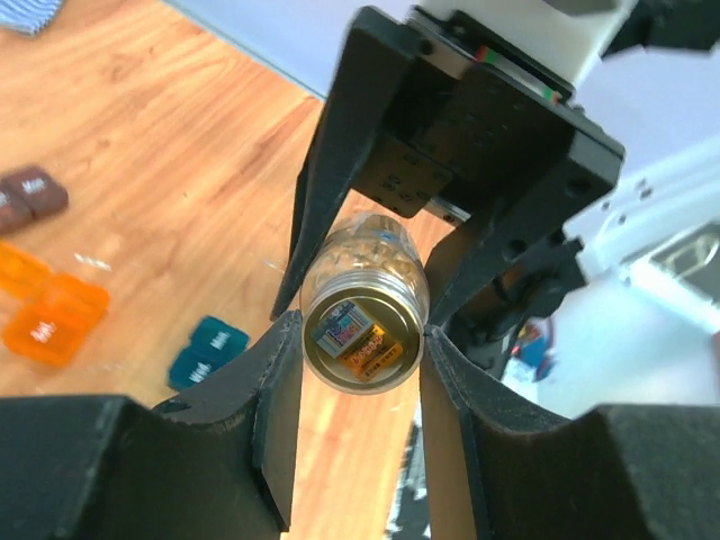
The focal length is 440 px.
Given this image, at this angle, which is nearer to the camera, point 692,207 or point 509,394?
point 509,394

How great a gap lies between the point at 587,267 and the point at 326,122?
0.981 ft

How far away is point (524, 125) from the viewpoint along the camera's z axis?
14.9 centimetres

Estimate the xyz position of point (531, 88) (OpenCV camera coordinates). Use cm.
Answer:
(5.3, -6.0, 14.1)

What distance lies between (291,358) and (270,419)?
0.101 feet

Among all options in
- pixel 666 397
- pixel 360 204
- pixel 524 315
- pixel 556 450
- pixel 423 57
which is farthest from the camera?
pixel 666 397

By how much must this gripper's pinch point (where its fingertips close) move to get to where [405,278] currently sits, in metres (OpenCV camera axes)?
(0.014, -0.017, 0.000)

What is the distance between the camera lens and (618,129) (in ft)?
1.99

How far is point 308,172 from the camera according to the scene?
0.20 meters

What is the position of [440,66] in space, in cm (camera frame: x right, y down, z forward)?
(2.5, -7.0, 14.9)

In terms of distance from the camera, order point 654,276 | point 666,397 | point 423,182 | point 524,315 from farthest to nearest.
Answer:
point 654,276 > point 666,397 > point 524,315 > point 423,182

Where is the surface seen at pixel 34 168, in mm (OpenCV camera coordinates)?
(-258, -82, 337)

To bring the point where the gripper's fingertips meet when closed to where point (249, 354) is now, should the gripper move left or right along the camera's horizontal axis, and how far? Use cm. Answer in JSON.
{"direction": "left", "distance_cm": 2.7}

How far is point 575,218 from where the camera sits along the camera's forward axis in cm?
36.7

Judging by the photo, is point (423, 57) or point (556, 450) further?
point (423, 57)

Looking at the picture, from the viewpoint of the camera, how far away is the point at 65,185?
1.202 ft

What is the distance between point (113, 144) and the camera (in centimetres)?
41.1

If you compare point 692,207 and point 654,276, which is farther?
point 654,276

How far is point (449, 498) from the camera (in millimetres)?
76

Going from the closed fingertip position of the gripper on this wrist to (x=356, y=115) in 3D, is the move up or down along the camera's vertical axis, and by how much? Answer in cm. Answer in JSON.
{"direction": "up", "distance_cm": 7.2}

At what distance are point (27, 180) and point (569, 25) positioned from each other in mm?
375

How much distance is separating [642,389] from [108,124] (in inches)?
27.07

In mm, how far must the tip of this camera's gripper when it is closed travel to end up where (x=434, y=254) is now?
76

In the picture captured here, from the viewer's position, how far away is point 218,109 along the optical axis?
1.647ft

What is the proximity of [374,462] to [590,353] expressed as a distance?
34.6 cm

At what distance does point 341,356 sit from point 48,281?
0.868 feet

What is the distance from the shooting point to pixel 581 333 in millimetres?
567
